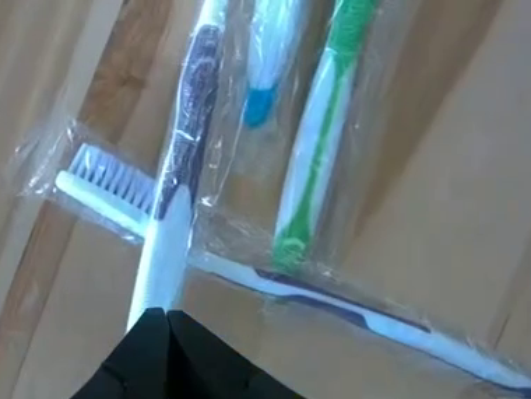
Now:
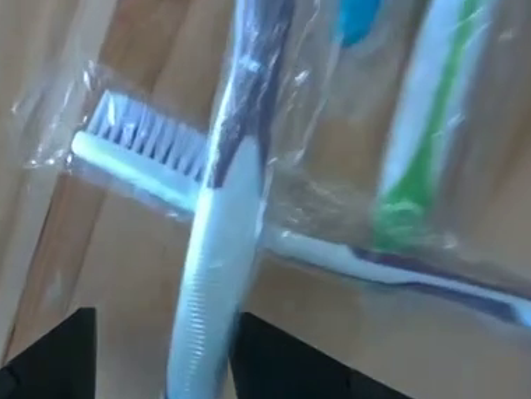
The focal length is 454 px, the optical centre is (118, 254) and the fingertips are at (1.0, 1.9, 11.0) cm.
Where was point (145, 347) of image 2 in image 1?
[100, 344]
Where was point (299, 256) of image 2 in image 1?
[217, 272]
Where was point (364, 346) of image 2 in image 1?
[264, 344]
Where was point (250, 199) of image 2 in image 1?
[183, 229]
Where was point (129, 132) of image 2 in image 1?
[99, 173]
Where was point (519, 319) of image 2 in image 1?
[368, 326]
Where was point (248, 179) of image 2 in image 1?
[181, 215]
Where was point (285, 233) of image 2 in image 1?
[208, 255]
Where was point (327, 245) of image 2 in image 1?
[238, 266]
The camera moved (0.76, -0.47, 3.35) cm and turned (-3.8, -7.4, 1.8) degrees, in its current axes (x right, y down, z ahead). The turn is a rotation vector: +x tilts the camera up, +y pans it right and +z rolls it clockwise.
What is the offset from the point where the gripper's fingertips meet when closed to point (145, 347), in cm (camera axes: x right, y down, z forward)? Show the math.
Match in image 1: (100, 344)
Lens distortion: small
With the camera's turn undone = (100, 344) rotated by (3.8, 7.4, -1.8) degrees = (161, 313)
Parallax in y = 313 - 347 = -34 px
Pixels from centre = 313 - 254 = 59 px
Depth = (focal length · move down - pixels from centre · move ahead) / parallax = (454 · (-0.47) - 59 · 3.35) / (-34) = (-213.38 - 197.65) / (-34) = -411.03 / (-34) = 12.1 cm
Right of the camera = (x - centre x) · depth / focal length = (145 - 118) · 12.1 / 454 = 0.7 cm
Down from the camera = (y - centre y) · depth / focal length = (347 - 254) · 12.1 / 454 = 2.5 cm
Offset = (right, down, depth) - fingertips = (0.7, 2.5, 12.1) - (1.0, 1.9, 11.0) = (-0.3, 0.6, 1.1) cm
Between the fingers? maybe
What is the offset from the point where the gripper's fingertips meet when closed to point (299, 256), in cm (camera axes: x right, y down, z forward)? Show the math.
Match in image 1: (217, 272)
Lens distortion: small, but the parallax is too slight for a reliable depth
Depth by eye ≈ 10.2 cm
Right of the camera = (x - centre x) · depth / focal length = (299 - 118) · 10.2 / 454 = 4.1 cm
Down from the camera = (y - centre y) · depth / focal length = (256 - 254) · 10.2 / 454 = 0.0 cm
Offset = (right, down, depth) - fingertips = (4.1, 0.0, 10.2) - (1.0, 1.9, 11.0) = (3.1, -1.9, -0.8) cm
Between the fingers? no
